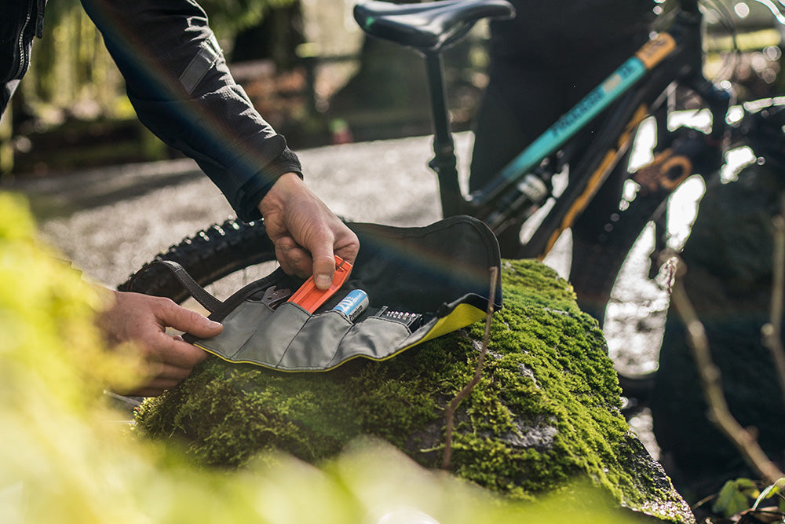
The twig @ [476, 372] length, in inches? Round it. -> 7
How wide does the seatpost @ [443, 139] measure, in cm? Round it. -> 4
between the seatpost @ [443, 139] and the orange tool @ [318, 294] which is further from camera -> seatpost
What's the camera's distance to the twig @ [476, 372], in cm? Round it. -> 62
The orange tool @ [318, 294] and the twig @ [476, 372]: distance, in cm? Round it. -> 36
